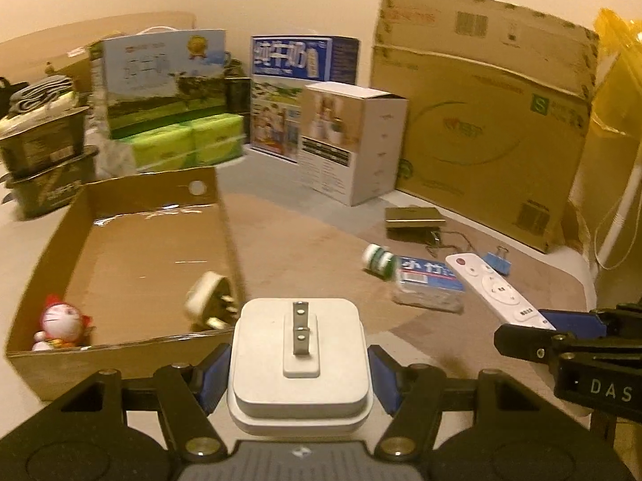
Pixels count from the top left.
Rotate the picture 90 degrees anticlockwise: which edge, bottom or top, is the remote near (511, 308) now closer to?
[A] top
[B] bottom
A
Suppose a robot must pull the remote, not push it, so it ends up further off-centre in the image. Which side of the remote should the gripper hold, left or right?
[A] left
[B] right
B
